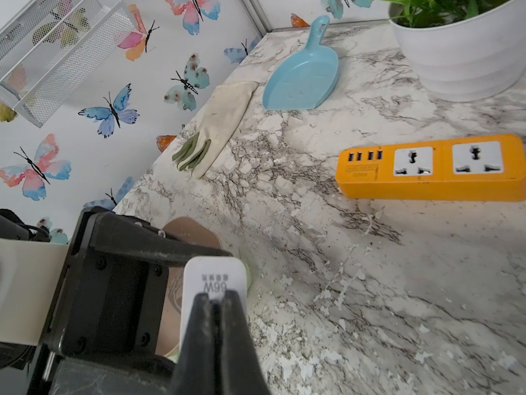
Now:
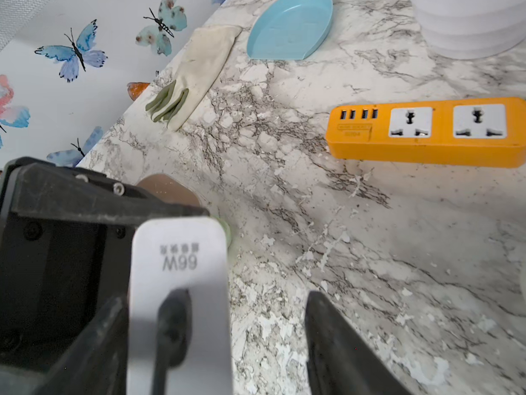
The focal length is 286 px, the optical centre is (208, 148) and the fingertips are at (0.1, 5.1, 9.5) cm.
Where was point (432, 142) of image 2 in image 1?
[434, 179]
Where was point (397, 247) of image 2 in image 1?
[412, 283]
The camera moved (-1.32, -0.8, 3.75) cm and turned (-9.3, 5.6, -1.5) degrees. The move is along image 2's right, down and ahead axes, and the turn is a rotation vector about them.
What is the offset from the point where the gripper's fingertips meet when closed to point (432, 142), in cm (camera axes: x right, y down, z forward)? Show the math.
In image 1: (434, 179)
Lens distortion: small
Corrected for the turn = (434, 179) rotated by (9.3, -5.6, 1.5) degrees = (390, 137)
Disparity in x = 390 - 432 = -42 px
Pixels from centre = 390 - 208 = 182 px
Depth = (focal length * move right - pixels from centre * move ahead) / disparity = (286 * (-1.32) - 182 * 3.75) / (-42) = (-377.52 - 682.5) / (-42) = -1060.02 / (-42) = 25.2 cm
Right of the camera = (x - centre x) * depth / focal length = (432 - 208) * 25.2 / 286 = 19.7 cm
Down from the camera = (y - centre y) * depth / focal length = (142 - 148) * 25.2 / 286 = -0.5 cm
Offset = (right, down, depth) - fingertips = (19.7, -0.5, 25.2) - (0.1, 5.1, 9.5) = (19.6, -5.6, 15.7) cm
If I closed now, would that point be between the fingertips? no
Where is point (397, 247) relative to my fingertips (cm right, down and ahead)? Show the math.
In image 1: (412, 283)
Lens distortion: small
Corrected for the turn = (412, 283) rotated by (9.3, -5.6, 1.5) degrees = (360, 228)
Disparity in x = 360 - 397 = -37 px
Pixels from centre = 360 - 208 = 152 px
Depth = (focal length * move right - pixels from centre * move ahead) / disparity = (286 * (-1.32) - 152 * 3.75) / (-37) = (-377.52 - 570) / (-37) = -947.52 / (-37) = 25.6 cm
Right of the camera: about 17.0 cm
Down from the camera: about 8.3 cm
Offset = (right, down, depth) - fingertips = (17.0, 8.3, 25.6) - (0.1, 5.1, 9.5) = (16.9, 3.2, 16.1) cm
If I closed now, would that point be between the fingertips? no
